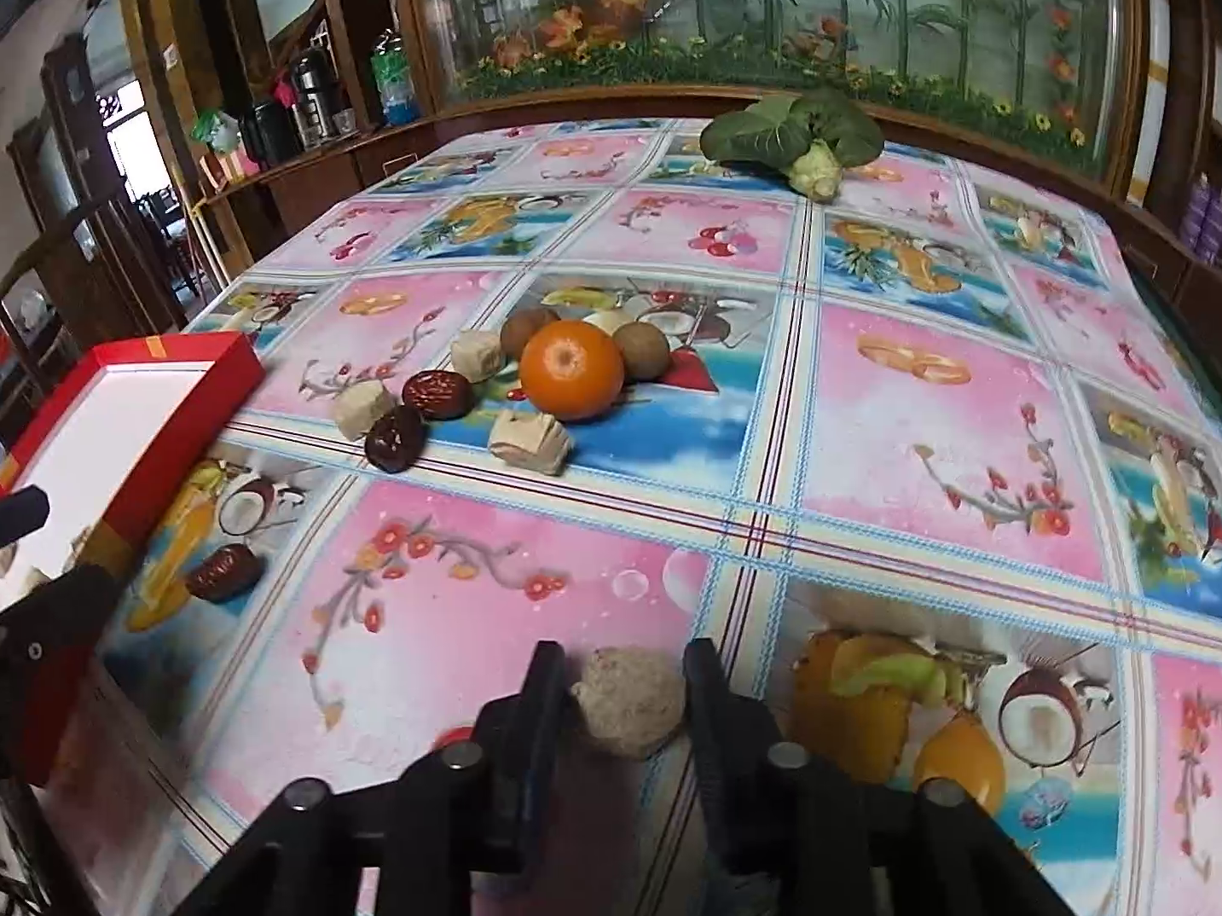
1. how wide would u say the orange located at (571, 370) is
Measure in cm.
approximately 3.4 centimeters
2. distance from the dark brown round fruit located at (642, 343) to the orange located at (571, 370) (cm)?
approximately 3.2 centimeters
